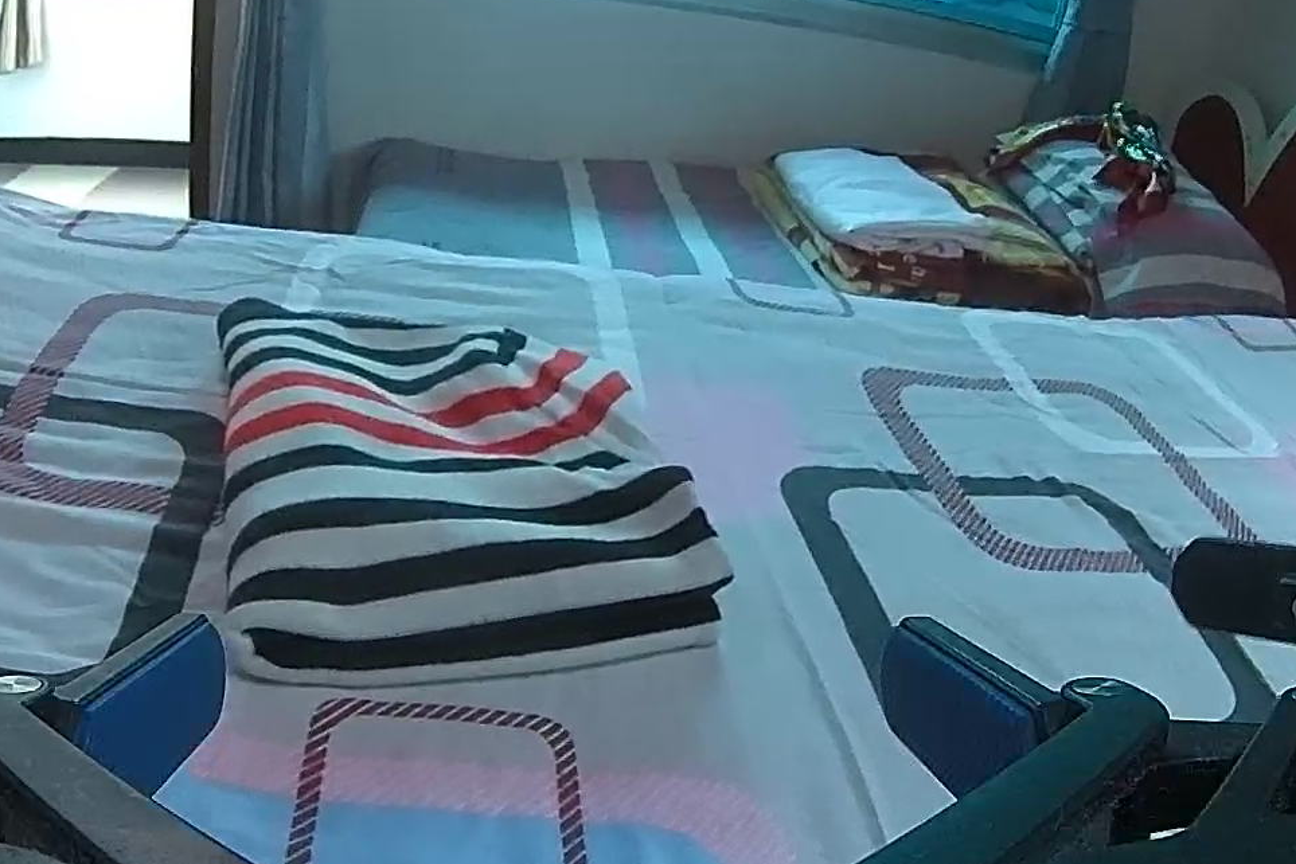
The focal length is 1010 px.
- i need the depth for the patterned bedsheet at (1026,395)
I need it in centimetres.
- 74 cm.
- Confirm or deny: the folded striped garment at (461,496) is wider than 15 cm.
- Yes.
